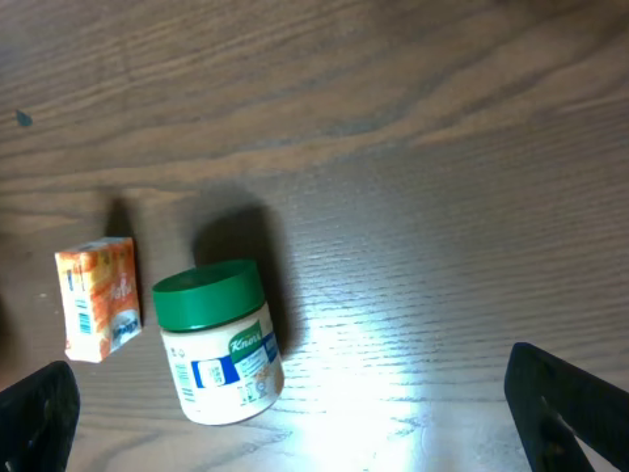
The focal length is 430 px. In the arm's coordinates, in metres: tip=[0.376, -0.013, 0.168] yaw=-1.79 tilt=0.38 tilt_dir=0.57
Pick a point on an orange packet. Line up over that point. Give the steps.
Orange packet: pixel (96, 266)
Where the gripper would land: (360, 246)
Error right in the picture ≈ -0.164 m
Error up in the picture ≈ -0.016 m
Picture right, in the arm's axes = (cos(yaw), sin(yaw)) = (cos(-1.79), sin(-1.79)) = (-0.217, -0.976)
Picture up, in the arm's axes = (-sin(yaw), cos(yaw)) = (0.976, -0.217)
Move = error right * picture right + error up * picture up = -0.164 * (-0.217, -0.976) + (-0.016) * (0.976, -0.217) = (0.020, 0.164) m
Goal = tip + move = (0.376, -0.013) + (0.020, 0.164) = (0.396, 0.151) m
Length of the move = sqrt(0.020^2 + 0.164^2) = 0.165 m
Lined up before the move (within 0.02 m)? 0.165 >= 0.02, so no
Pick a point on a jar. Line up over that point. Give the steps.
Jar: pixel (210, 302)
Where the gripper would land: (360, 246)
Error right in the picture ≈ -0.074 m
Error up in the picture ≈ -0.024 m
Picture right, in the arm's axes = (cos(yaw), sin(yaw)) = (cos(-1.79), sin(-1.79)) = (-0.217, -0.976)
Picture up, in the arm's axes = (-sin(yaw), cos(yaw)) = (0.976, -0.217)
Move = error right * picture right + error up * picture up = -0.074 * (-0.217, -0.976) + (-0.024) * (0.976, -0.217) = (-0.007, 0.077) m
Goal = tip + move = (0.376, -0.013) + (-0.007, 0.077) = (0.369, 0.064) m
Length of the move = sqrt((-0.007)^2 + 0.077^2) = 0.077 m
Lined up before the move (within 0.02 m)? 0.077 >= 0.02, so no
